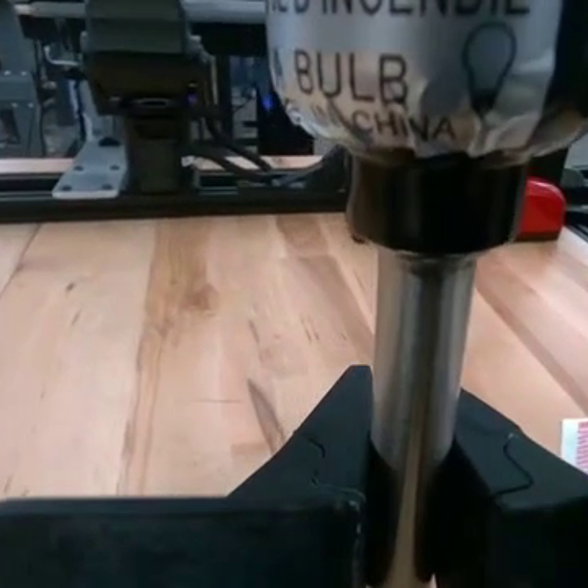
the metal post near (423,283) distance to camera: 63 millimetres.
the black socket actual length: 20 millimetres.
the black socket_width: 11 millimetres.
